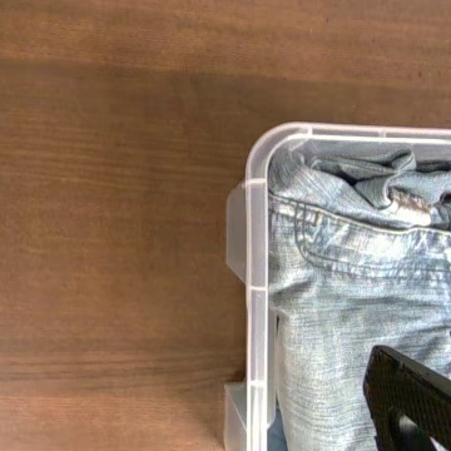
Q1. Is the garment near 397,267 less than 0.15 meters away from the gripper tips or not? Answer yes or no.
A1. No

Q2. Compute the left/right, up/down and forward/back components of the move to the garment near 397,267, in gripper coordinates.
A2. 0.149 meters right, 0.068 meters down and 0.155 meters forward

